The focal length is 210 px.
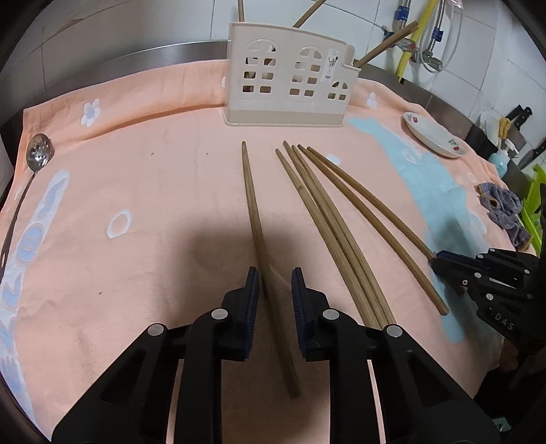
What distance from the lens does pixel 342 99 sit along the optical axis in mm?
275

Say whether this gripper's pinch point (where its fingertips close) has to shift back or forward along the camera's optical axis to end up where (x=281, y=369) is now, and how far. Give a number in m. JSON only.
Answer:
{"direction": "back", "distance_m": 0.035}

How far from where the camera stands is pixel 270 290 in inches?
4.94

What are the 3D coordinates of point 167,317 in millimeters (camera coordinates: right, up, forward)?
(-64, -57, 103)

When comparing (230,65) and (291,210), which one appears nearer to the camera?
(291,210)

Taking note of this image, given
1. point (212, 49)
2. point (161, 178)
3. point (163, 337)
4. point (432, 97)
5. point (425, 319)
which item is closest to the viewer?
point (163, 337)

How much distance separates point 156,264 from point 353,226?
156 mm

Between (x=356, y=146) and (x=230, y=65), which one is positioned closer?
(x=230, y=65)

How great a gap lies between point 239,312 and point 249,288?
0.02 meters

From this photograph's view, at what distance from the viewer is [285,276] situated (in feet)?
0.44

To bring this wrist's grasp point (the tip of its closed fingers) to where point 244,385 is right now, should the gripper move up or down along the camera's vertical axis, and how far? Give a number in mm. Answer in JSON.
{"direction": "down", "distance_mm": 54}

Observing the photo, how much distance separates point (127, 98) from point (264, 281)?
32.6 cm

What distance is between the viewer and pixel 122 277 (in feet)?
0.37

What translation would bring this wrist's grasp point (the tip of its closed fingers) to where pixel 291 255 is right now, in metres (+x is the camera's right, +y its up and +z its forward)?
(0.012, 0.011, 0.015)

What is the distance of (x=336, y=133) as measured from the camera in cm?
29.2

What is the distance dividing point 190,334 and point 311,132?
0.929 feet

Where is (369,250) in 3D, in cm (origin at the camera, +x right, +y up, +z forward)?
(7.6, -2.4, 15.7)

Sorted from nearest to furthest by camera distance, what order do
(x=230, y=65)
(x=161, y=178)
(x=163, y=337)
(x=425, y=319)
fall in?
(x=163, y=337), (x=425, y=319), (x=161, y=178), (x=230, y=65)

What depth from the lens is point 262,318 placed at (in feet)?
0.38

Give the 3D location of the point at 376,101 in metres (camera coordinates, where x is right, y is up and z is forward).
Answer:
(0.241, 0.283, 0.399)

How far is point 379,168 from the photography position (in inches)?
9.68

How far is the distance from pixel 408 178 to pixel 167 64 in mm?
396

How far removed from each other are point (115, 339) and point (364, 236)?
0.20 m

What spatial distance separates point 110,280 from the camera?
4.24 inches

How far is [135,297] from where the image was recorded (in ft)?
0.35

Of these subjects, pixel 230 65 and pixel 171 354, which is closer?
pixel 171 354

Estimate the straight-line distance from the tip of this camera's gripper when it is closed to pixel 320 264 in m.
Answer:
0.04
